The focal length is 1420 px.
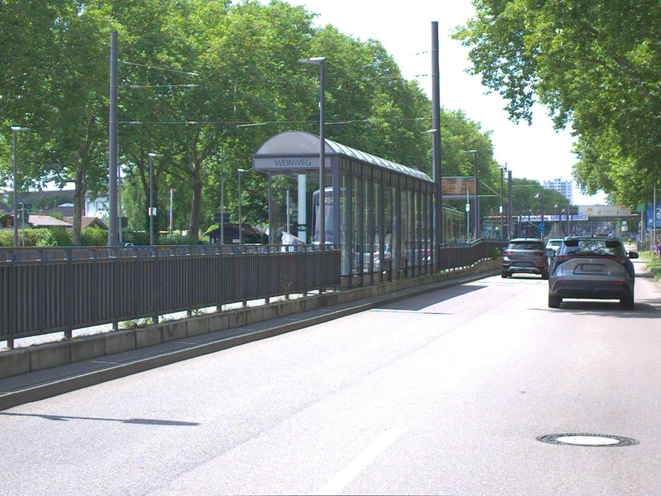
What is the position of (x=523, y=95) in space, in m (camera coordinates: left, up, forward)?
(-8.85, 6.96, 64.98)

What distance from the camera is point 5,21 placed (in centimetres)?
6295

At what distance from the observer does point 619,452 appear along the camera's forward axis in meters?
10.6

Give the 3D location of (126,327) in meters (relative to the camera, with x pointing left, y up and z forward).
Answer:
(2.31, -0.90, 16.04)

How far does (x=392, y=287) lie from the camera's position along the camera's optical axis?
3324 centimetres

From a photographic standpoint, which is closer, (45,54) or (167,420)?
(167,420)

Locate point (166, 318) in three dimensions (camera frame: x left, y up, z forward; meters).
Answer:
(2.00, -0.85, 17.28)

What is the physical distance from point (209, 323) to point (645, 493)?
10.6 meters

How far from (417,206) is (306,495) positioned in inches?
1190

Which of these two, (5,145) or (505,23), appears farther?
(5,145)

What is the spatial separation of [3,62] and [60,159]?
12.9 metres

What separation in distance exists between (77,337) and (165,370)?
1171mm

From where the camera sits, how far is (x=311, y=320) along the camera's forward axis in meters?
23.2

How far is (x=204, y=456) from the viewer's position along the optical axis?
9789 millimetres

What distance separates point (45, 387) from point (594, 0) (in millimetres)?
36982

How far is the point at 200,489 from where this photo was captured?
851 centimetres

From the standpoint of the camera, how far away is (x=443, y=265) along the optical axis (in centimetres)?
4399

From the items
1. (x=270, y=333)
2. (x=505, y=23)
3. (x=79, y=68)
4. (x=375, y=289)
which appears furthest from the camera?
(x=79, y=68)

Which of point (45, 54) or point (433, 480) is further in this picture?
point (45, 54)

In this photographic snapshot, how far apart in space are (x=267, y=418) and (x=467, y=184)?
49.6 m

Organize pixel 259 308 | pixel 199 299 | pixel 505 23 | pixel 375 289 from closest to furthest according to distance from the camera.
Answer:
pixel 199 299 → pixel 259 308 → pixel 375 289 → pixel 505 23

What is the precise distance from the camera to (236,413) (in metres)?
12.0

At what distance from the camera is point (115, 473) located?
9.00 meters
